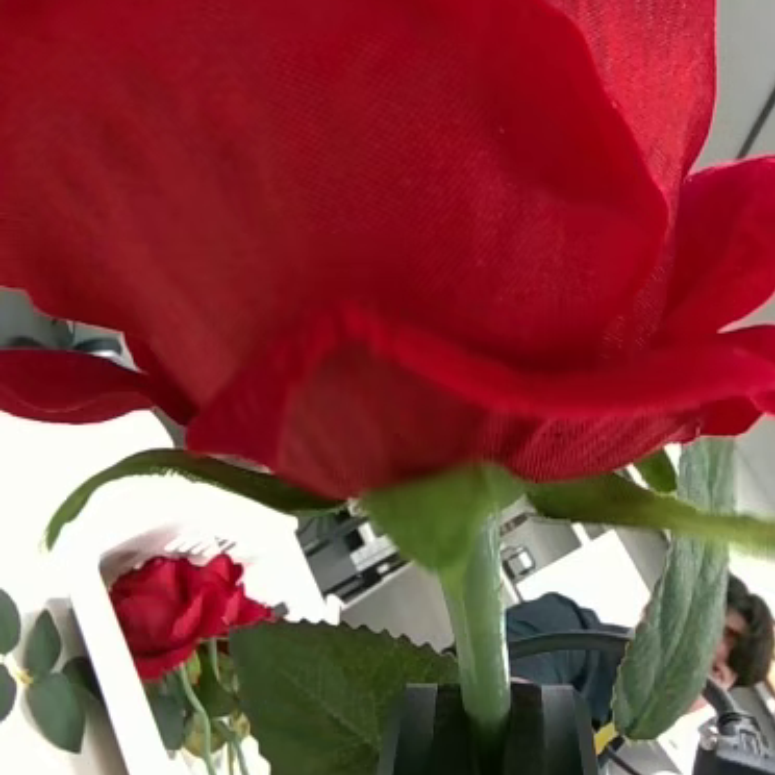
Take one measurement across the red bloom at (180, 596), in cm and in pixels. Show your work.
Physical size ~ 6.9 cm
Edge pixels: (160, 557), (204, 640)
Size in the image = sqrt((204 - 160)**2 + (640 - 557)**2) = 94 px
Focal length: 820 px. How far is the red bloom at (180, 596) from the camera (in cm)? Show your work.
Depth = focal length * physical size / size in the image = 820 * 6.9 / 94 = 60.2 cm
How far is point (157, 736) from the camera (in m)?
0.534
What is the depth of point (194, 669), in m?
0.613
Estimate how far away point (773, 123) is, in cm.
340.4
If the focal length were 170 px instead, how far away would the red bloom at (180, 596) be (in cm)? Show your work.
Depth = focal length * physical size / size in the image = 170 * 6.9 / 94 = 12.5 cm
